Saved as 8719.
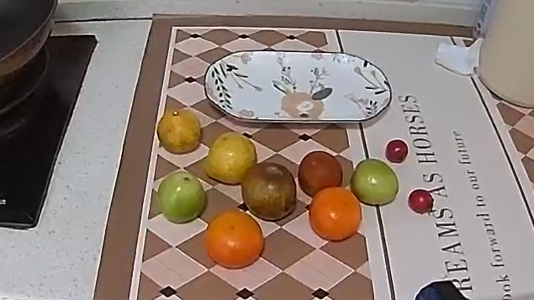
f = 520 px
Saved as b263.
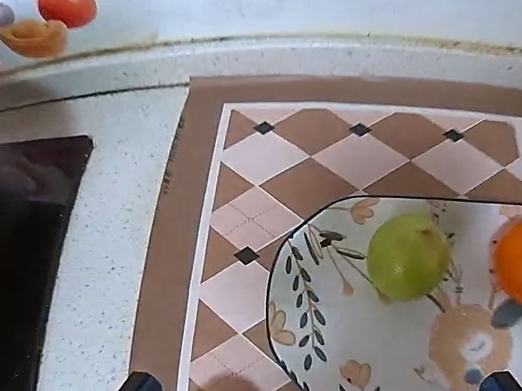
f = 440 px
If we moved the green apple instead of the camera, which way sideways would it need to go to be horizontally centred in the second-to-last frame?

Right.

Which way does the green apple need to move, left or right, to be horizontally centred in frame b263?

Left.

